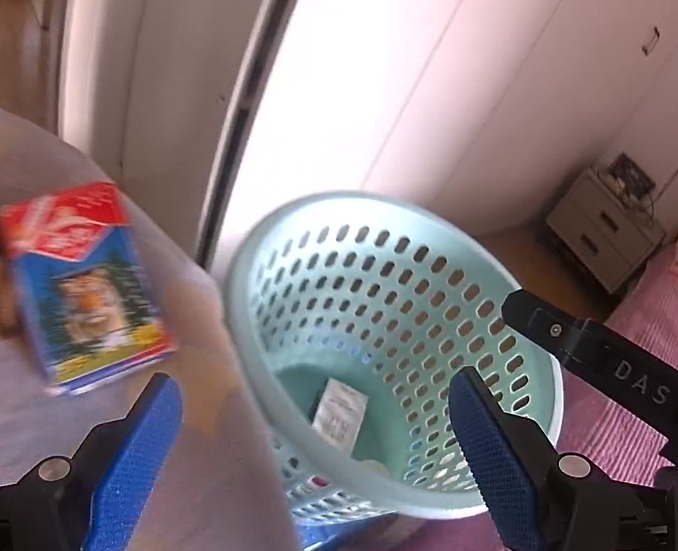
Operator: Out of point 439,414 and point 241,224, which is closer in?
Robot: point 439,414
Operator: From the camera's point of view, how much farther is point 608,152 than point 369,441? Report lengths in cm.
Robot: 141
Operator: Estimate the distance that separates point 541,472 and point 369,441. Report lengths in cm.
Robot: 43
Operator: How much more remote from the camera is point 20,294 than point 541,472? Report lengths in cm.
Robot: 8
